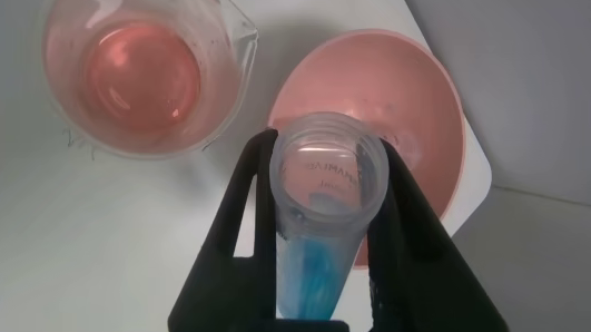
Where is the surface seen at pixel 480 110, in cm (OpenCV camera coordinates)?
(17.0, -5.1, 33.5)

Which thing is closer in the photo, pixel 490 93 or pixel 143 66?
pixel 143 66

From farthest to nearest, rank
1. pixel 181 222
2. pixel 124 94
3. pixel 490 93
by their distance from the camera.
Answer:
pixel 490 93 → pixel 181 222 → pixel 124 94

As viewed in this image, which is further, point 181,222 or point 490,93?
point 490,93

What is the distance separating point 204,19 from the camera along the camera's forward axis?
0.239 metres

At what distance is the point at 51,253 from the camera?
8.80 inches

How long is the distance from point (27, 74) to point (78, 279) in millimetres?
131

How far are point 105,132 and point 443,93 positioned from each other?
226mm

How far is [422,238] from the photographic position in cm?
8.6

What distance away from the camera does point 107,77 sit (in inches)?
8.72

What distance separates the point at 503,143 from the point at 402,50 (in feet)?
0.580

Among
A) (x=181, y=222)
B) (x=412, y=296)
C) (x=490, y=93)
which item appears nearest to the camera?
(x=412, y=296)

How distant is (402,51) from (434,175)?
0.095 meters

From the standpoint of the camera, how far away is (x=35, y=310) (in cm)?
22.4

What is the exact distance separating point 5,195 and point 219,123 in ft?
0.448

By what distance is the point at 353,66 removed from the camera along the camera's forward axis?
9.70 inches

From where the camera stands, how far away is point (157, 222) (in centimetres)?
24.8

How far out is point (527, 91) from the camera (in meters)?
0.284

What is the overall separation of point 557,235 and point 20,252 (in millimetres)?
458

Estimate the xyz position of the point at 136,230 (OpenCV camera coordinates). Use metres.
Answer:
(-0.108, 0.043, 0.243)

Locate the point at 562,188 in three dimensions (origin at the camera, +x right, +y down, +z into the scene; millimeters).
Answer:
(240, 20, 327)

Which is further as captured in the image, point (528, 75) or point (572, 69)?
point (528, 75)

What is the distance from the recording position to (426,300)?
0.237 ft
